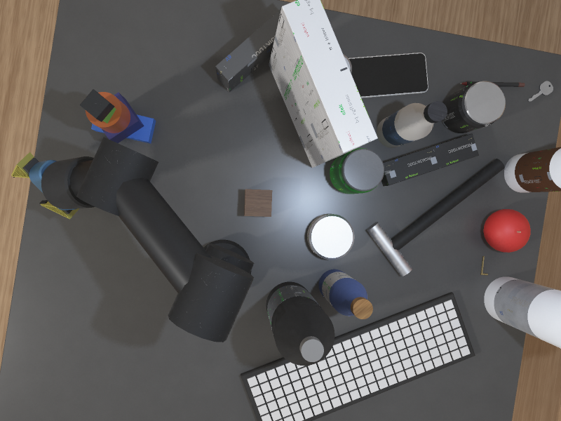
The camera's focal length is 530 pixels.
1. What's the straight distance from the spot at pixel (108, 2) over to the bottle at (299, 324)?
about 0.678 m
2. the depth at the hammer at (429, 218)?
about 0.990 m
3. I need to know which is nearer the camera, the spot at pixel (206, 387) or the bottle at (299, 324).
the bottle at (299, 324)
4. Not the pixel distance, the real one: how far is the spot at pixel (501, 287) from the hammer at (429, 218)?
about 0.185 m
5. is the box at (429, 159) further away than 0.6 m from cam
yes
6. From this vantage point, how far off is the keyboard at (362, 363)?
about 0.992 m
